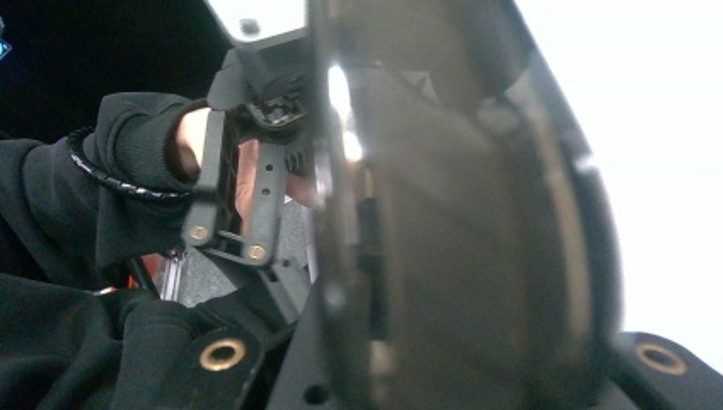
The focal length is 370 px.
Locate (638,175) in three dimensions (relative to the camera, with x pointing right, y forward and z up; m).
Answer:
(0.167, 0.221, 0.018)

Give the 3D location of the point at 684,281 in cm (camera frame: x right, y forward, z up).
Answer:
(15.9, 18.1, -3.8)

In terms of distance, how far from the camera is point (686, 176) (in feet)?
0.686

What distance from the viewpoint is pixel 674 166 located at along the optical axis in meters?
0.215

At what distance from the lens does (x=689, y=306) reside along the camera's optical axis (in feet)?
0.570

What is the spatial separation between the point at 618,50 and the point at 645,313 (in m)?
0.211

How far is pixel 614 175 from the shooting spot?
0.746ft

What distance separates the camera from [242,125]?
153 mm

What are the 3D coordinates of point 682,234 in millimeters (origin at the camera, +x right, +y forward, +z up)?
(169, 193, -16)

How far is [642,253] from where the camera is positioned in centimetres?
19.5

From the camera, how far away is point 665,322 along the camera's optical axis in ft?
0.571

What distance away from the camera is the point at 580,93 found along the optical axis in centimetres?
27.6

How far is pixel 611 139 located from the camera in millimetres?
243

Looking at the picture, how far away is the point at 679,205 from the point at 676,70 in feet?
0.371

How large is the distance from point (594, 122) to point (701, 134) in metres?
0.057
